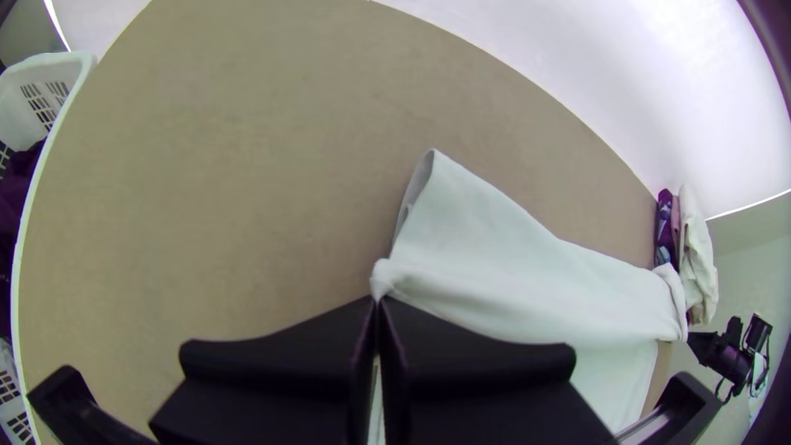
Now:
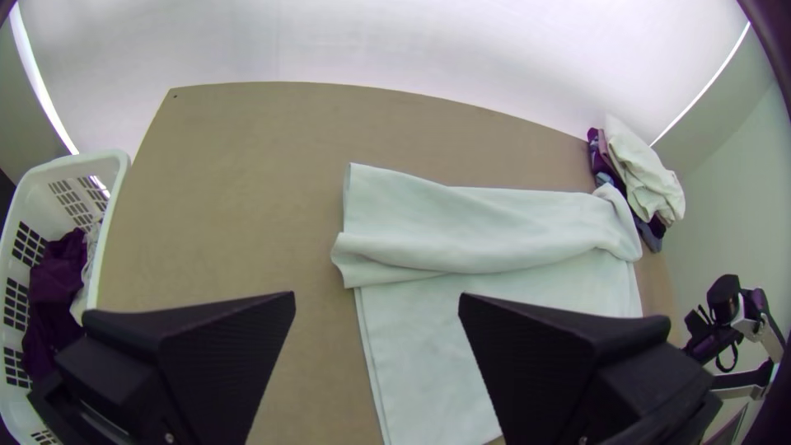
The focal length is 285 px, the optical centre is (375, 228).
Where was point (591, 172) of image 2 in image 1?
[654, 242]
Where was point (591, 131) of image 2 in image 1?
[664, 192]
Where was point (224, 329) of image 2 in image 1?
on the gripper
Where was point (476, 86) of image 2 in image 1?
[585, 94]
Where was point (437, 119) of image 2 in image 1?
[541, 119]
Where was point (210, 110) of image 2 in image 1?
[222, 8]
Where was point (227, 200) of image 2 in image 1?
[199, 165]
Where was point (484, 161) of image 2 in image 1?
[579, 199]
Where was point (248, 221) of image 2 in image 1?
[224, 214]
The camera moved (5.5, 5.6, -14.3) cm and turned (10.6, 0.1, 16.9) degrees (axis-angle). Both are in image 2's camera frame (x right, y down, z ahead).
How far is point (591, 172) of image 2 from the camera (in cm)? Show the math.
Same point in image 1: (654, 242)
Lens distortion: too large to triangulate
Depth ≈ 51.6 cm
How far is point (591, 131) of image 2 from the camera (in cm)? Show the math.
Same point in image 1: (664, 192)
Lens distortion: too large to triangulate
Depth ≈ 56.7 cm
